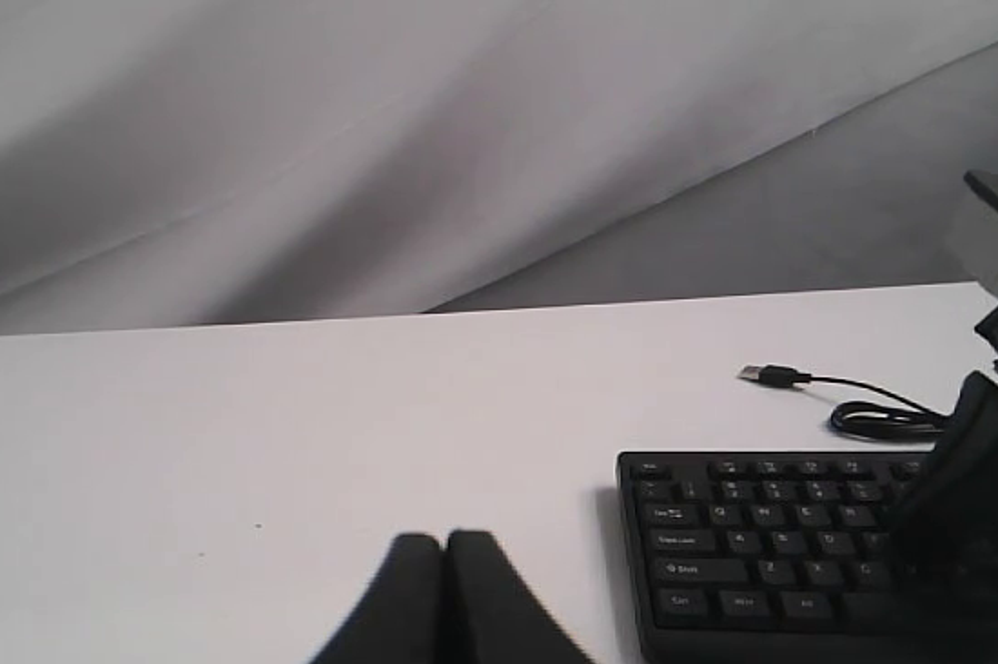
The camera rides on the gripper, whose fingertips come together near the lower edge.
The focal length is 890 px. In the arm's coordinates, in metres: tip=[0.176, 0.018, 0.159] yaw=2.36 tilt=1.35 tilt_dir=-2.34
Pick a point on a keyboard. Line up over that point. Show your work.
Keyboard: at (772, 581)
Where the gripper would land: below the image
Error right in the image ~ 0.127 m
Error up in the image ~ 0.183 m
Image right, in the arm's axes = (cos(yaw), sin(yaw)) = (cos(2.36), sin(2.36)) = (-0.710, 0.704)
Image up, in the arm's axes = (-sin(yaw), cos(yaw)) = (-0.704, -0.710)
Move = error right * image right + error up * image up = 0.127 * (-0.710, 0.704) + 0.183 * (-0.704, -0.710) = (-0.219, -0.041) m
Goal = tip + move = (0.176, 0.018) + (-0.219, -0.041) = (-0.043, -0.023) m
Distance to move = sqrt((-0.219)**2 + (-0.041)**2) = 0.223 m
Lined up before moving (within 0.02 m)? 0.223 >= 0.02, so no
